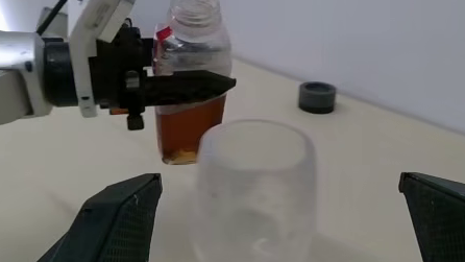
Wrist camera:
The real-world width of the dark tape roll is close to 0.06 m.
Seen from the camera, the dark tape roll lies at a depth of 0.67 m.
